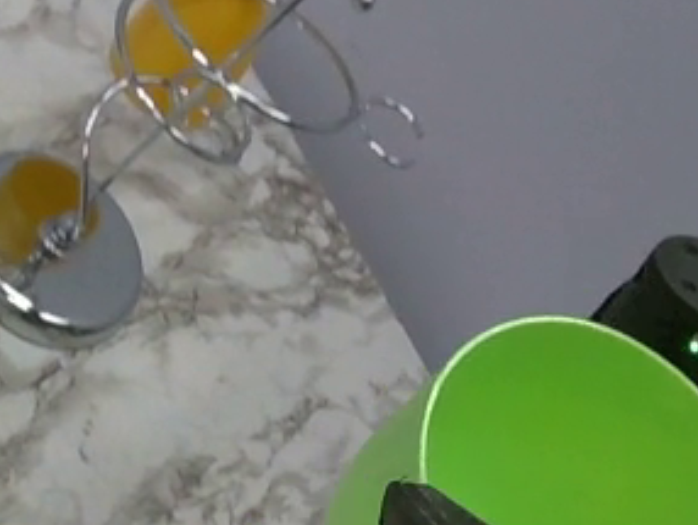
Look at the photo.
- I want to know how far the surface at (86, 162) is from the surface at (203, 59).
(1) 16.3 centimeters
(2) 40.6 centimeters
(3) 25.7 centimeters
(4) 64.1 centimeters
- (1) 16.3 centimeters
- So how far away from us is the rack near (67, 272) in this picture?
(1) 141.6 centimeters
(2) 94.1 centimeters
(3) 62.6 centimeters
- (3) 62.6 centimeters
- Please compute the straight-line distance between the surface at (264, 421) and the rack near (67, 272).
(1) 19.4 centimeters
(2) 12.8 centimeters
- (1) 19.4 centimeters
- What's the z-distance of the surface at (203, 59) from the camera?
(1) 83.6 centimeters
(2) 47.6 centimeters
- (2) 47.6 centimeters
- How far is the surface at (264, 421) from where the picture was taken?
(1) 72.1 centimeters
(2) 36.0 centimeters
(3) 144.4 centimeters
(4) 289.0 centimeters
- (1) 72.1 centimeters
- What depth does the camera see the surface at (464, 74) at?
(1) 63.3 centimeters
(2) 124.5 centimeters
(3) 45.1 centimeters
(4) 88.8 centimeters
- (4) 88.8 centimeters
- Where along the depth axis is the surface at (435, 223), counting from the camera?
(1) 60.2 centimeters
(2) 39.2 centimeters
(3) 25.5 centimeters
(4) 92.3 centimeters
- (4) 92.3 centimeters
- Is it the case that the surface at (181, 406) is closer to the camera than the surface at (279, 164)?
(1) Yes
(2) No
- (1) Yes
